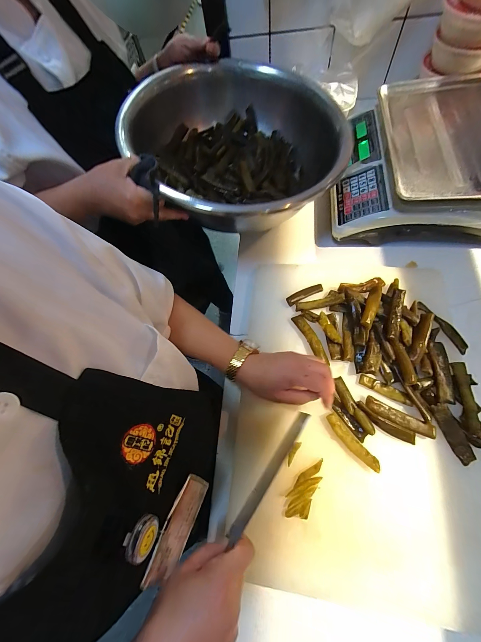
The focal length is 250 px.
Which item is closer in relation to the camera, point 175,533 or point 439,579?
point 175,533

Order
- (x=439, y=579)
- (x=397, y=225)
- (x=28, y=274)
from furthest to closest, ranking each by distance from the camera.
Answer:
(x=397, y=225) > (x=439, y=579) > (x=28, y=274)

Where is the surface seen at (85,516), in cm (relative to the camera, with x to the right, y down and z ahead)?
(-11.1, 13.9, 17.9)

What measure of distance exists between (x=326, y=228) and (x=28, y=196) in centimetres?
50.7

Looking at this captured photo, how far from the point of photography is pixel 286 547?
318 millimetres

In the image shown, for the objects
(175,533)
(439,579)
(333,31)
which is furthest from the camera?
(333,31)

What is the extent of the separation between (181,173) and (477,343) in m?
0.61

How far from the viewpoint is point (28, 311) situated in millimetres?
169

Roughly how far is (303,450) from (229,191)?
0.48m

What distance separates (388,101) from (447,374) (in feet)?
1.88

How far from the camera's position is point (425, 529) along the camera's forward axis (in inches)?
12.14

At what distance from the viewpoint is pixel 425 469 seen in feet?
1.08

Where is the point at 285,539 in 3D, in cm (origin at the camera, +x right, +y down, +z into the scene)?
(5.8, 27.9, 32.1)

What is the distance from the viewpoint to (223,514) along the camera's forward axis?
336 millimetres

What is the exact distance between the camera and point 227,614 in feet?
0.69

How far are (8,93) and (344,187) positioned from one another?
21.33 inches

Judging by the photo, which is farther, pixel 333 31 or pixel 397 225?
pixel 333 31

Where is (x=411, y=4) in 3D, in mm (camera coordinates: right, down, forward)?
(378, -697, 553)

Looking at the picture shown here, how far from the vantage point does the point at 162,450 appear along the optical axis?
24.2 cm

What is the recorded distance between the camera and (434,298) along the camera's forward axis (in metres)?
0.44

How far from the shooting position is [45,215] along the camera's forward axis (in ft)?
0.62

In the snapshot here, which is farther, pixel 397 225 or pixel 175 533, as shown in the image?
pixel 397 225

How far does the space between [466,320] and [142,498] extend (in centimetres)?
53.6
